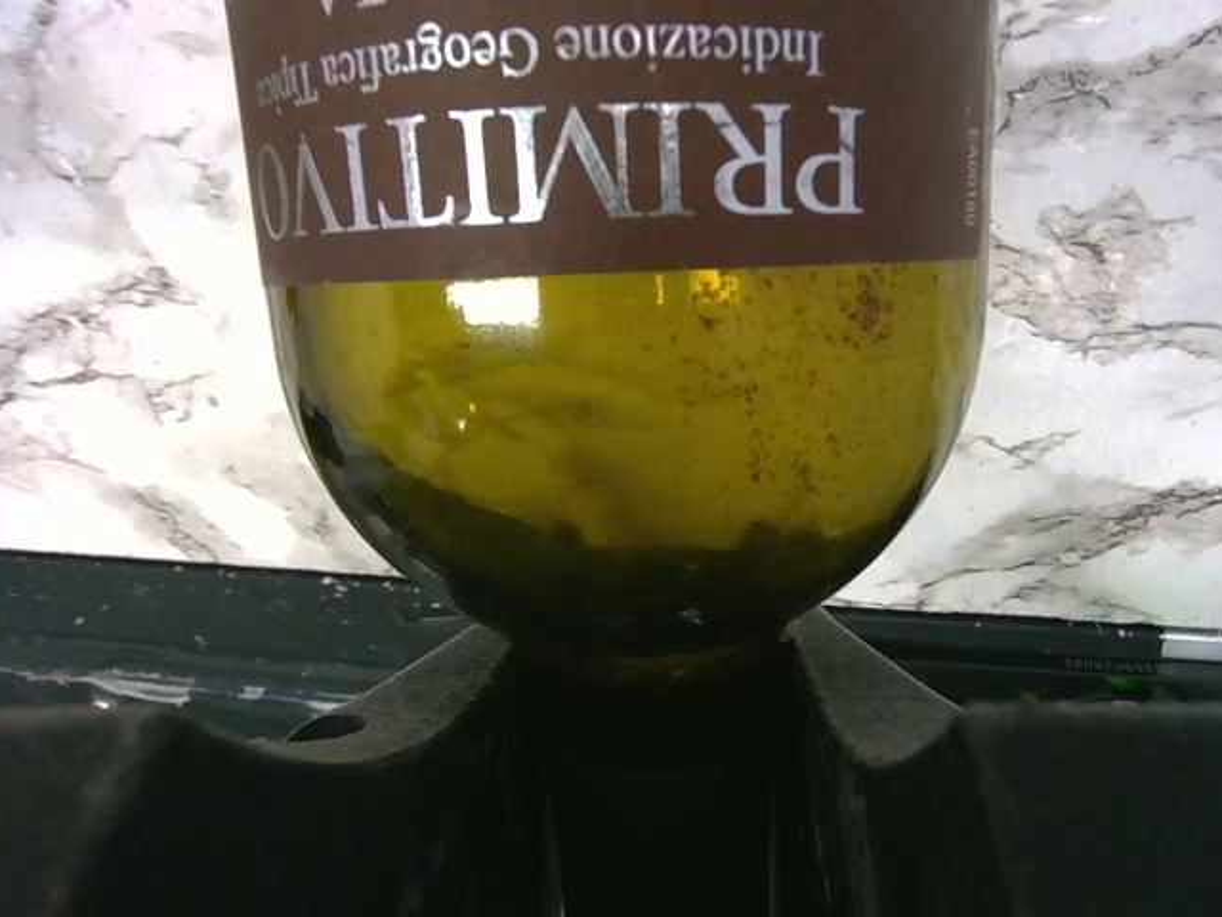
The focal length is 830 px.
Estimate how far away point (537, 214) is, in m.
0.067
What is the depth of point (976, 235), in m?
0.088
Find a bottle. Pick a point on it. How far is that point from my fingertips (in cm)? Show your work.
Where the fingertips would meet: pixel (674, 569), depth: about 14.9 cm
Bottle: pixel (623, 214), depth: about 6.7 cm
Forward = object depth - fingertip depth = 6.7 - 14.9 = -8.2 cm
Right of the fingertips: about -0.1 cm
Down from the fingertips: about -3.9 cm
Total distance = sqrt(forward^2 + right^2 + down^2) = sqrt((-8.2)^2 + (-0.1)^2 + (-3.9)^2) = 9.1 cm
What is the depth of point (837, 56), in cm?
6.9
